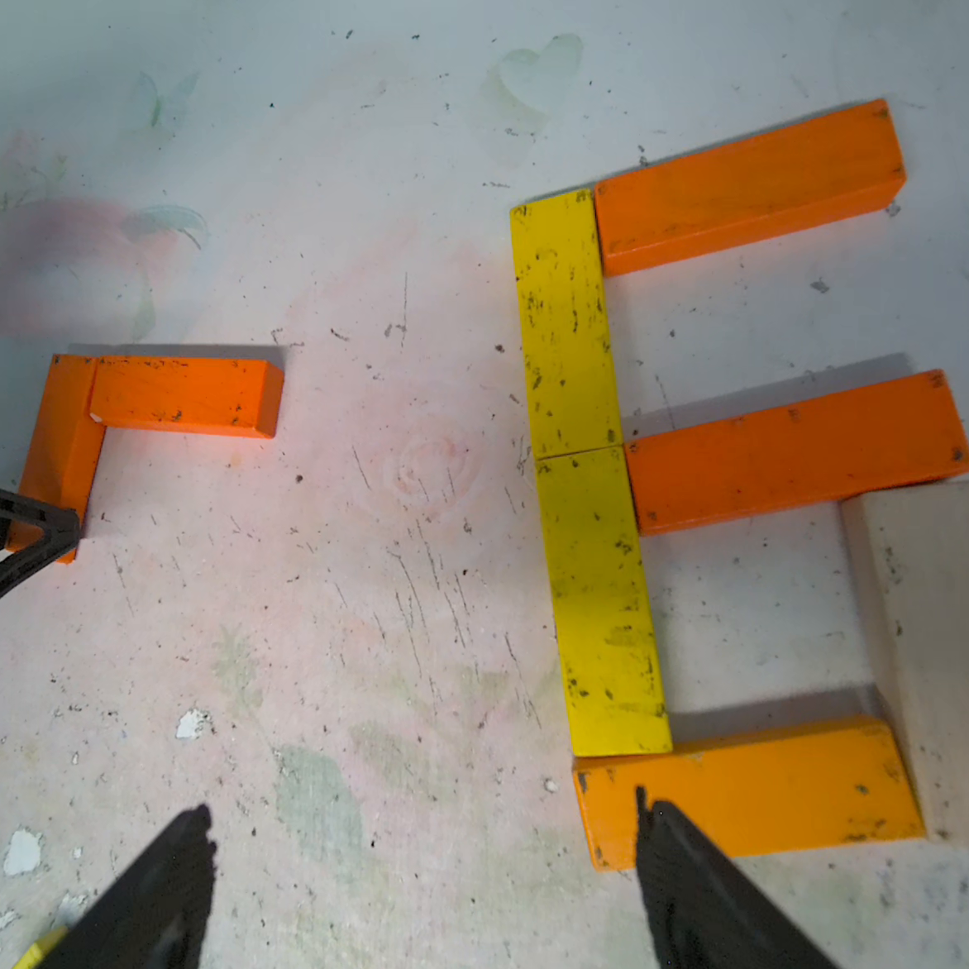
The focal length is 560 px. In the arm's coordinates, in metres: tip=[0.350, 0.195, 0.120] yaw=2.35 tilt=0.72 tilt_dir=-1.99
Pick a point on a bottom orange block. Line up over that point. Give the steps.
Bottom orange block: at (809, 787)
Spot straight below the gripper: (507, 727)
Error right in the image ≈ 0.086 m
Error up in the image ≈ -0.009 m
Image right, in the arm's axes = (cos(yaw), sin(yaw)) = (cos(2.35), sin(2.35)) = (-0.703, 0.711)
Image up, in the arm's axes = (-sin(yaw), cos(yaw)) = (-0.711, -0.703)
Move = error right × image right + error up × image up = 0.086 × (-0.703, 0.711) + (-0.009) × (-0.711, -0.703) = (-0.054, 0.067) m
New position = tip + move = (0.350, 0.195) + (-0.054, 0.067) = (0.296, 0.262) m
Length of the move = √((-0.054)² + 0.067²) = 0.086 m
Already lined up (within 0.02 m)? 0.086 ≥ 0.02, so no
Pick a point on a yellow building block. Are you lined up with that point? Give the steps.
Yellow building block: at (572, 398)
Spot straight below the gripper: (507, 727)
Error right in the image ≈ 0.027 m
Error up in the image ≈ 0.104 m
Image right, in the arm's axes = (cos(yaw), sin(yaw)) = (cos(2.35), sin(2.35)) = (-0.703, 0.711)
Image up, in the arm's axes = (-sin(yaw), cos(yaw)) = (-0.711, -0.703)
Move = error right × image right + error up × image up = 0.027 × (-0.703, 0.711) + 0.104 × (-0.711, -0.703) = (-0.093, -0.054) m
New position = tip + move = (0.350, 0.195) + (-0.093, -0.054) = (0.257, 0.141) m
Length of the move = √((-0.093)² + (-0.054)²) = 0.108 m
Lined up (within 0.02 m)? 0.108 ≥ 0.02, so no
